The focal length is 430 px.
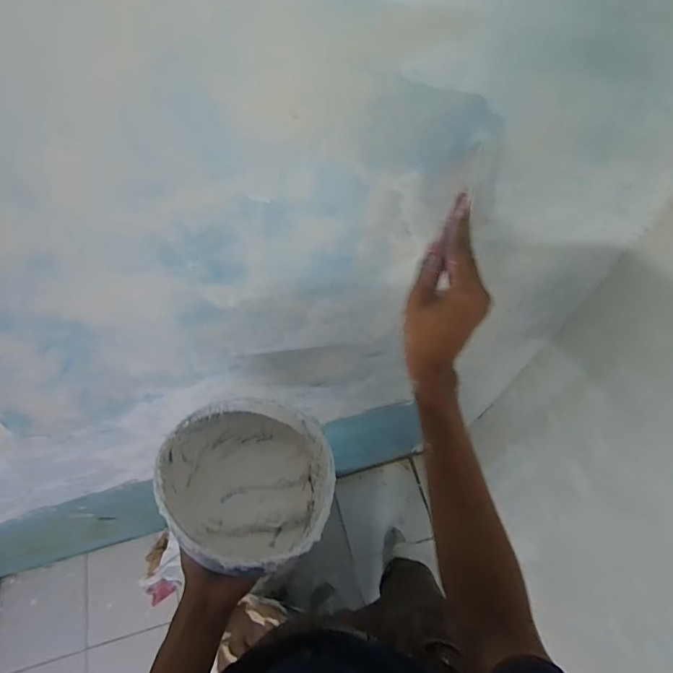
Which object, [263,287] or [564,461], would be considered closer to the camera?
[263,287]

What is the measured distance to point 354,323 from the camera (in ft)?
1.981

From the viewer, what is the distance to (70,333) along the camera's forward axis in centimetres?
45.4

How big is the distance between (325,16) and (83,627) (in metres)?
1.956

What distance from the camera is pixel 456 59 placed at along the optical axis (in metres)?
0.304

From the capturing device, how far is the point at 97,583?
1.547 meters

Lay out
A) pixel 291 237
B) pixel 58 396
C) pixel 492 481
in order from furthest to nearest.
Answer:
1. pixel 492 481
2. pixel 58 396
3. pixel 291 237

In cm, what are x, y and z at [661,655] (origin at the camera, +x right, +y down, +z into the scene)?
(63.0, 61.9, 83.3)

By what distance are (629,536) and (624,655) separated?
25.9 centimetres

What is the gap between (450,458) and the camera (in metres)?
0.419

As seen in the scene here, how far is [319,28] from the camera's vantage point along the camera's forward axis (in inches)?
10.52

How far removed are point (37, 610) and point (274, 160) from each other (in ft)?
6.212

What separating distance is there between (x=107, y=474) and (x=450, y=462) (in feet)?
2.642

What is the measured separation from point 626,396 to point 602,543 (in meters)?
0.398

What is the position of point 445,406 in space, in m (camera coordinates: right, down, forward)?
(0.106, 0.068, 0.419)

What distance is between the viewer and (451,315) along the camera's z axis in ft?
1.299

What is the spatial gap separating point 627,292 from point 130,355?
2.385 feet

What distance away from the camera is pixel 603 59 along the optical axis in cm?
34.3

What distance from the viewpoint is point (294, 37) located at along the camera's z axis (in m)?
0.268

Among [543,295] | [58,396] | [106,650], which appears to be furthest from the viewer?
[106,650]

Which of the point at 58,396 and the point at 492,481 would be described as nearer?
the point at 58,396

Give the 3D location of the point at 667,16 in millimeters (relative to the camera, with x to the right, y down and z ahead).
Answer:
(249, -241, 323)

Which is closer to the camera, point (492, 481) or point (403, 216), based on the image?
point (403, 216)
